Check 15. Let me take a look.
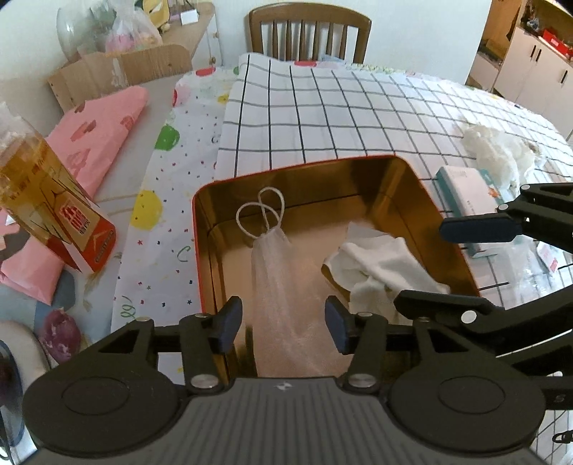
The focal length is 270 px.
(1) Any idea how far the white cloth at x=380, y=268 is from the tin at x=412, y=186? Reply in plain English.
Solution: The estimated distance from the tin at x=412, y=186 to the white cloth at x=380, y=268 is 8.9 cm.
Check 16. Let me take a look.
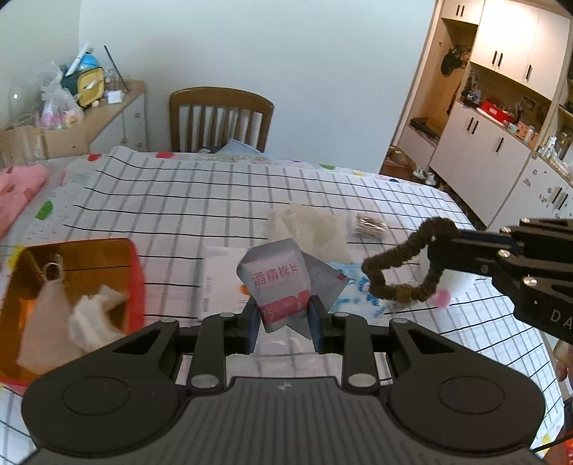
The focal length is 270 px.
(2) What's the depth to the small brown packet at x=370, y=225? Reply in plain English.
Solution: From where the picture was taken, the small brown packet at x=370, y=225 is about 45.5 cm away.
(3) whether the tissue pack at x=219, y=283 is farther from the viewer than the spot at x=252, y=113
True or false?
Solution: false
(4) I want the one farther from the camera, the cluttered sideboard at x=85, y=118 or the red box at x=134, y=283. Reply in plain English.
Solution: When the cluttered sideboard at x=85, y=118 and the red box at x=134, y=283 are compared by camera distance, the farther is the cluttered sideboard.
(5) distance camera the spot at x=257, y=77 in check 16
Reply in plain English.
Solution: Relative to the camera, the spot at x=257, y=77 in check 16 sits at a depth of 102.4 cm.
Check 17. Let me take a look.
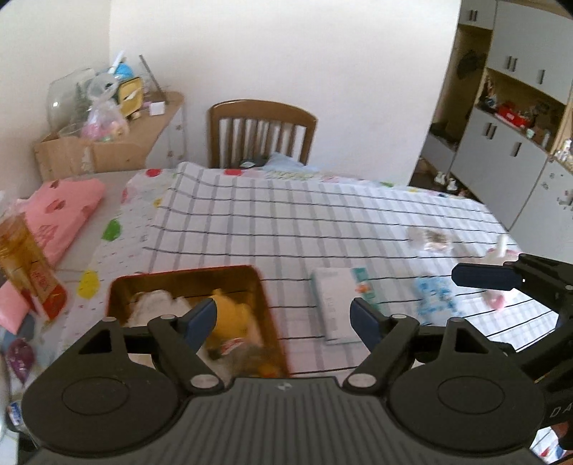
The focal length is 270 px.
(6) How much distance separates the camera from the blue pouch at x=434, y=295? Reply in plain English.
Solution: In this image, the depth of the blue pouch at x=434, y=295 is roughly 38.0 cm.
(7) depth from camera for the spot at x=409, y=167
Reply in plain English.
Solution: The spot at x=409, y=167 sits 143.1 cm from the camera.
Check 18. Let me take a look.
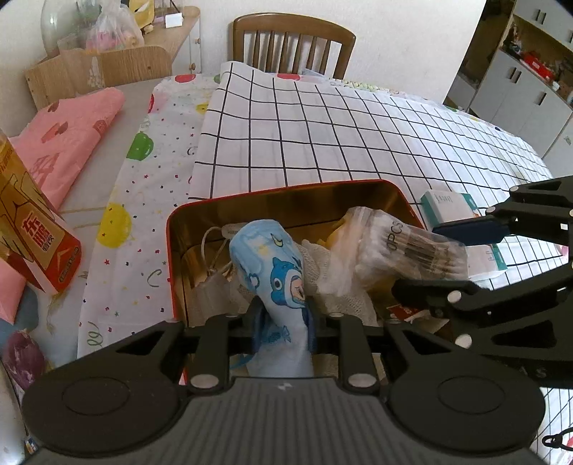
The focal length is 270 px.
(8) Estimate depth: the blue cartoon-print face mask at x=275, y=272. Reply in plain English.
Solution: Relative to the camera, the blue cartoon-print face mask at x=275, y=272 sits at a depth of 13.4 cm.
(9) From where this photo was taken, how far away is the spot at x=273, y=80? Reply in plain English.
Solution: Measured from the camera, the spot at x=273, y=80 is 40.0 cm away.
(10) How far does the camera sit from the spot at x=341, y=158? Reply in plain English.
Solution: Along the camera's viewing axis, the spot at x=341, y=158 is 31.3 cm out.
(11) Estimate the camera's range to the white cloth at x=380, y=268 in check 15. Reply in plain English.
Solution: The distance between the lens and the white cloth at x=380, y=268 in check 15 is 17.0 cm.
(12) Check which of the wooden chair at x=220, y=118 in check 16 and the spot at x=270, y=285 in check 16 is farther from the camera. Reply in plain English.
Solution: Between the wooden chair at x=220, y=118 in check 16 and the spot at x=270, y=285 in check 16, the more distant from the lens is the wooden chair at x=220, y=118 in check 16.
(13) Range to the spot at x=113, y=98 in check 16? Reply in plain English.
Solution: The spot at x=113, y=98 in check 16 appears at a camera distance of 72.8 cm.
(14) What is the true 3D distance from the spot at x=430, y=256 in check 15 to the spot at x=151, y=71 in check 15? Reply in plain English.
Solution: The 3D distance between the spot at x=430, y=256 in check 15 and the spot at x=151, y=71 in check 15 comes to 56.2 cm.
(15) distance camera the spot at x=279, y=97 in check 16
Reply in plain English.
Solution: The camera sees the spot at x=279, y=97 in check 16 at a depth of 110.5 cm.
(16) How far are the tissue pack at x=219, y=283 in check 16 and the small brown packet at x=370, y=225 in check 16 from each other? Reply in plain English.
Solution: A straight line from the tissue pack at x=219, y=283 in check 16 to the small brown packet at x=370, y=225 in check 16 would be 28.1 cm long.
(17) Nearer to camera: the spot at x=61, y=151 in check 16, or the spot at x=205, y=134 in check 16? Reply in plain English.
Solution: In the depth comparison of the spot at x=61, y=151 in check 16 and the spot at x=205, y=134 in check 16, the closer one is the spot at x=61, y=151 in check 16.
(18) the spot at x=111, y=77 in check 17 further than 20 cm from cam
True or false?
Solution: true
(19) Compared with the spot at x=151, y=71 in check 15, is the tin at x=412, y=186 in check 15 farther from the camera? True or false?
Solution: false
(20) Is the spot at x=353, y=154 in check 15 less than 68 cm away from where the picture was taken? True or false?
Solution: true
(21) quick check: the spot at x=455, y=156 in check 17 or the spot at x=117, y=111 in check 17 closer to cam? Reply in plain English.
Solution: Looking at the spot at x=455, y=156 in check 17 and the spot at x=117, y=111 in check 17, what sits nearer the lens is the spot at x=117, y=111 in check 17.
